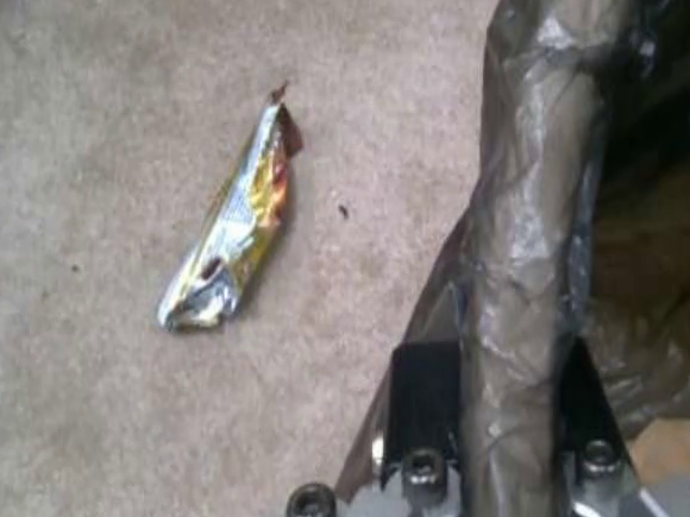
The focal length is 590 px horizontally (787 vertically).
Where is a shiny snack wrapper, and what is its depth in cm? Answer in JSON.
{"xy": [245, 218], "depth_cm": 47.2}
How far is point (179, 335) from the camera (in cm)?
44.7
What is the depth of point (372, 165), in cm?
55.5
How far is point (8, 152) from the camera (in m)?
0.52
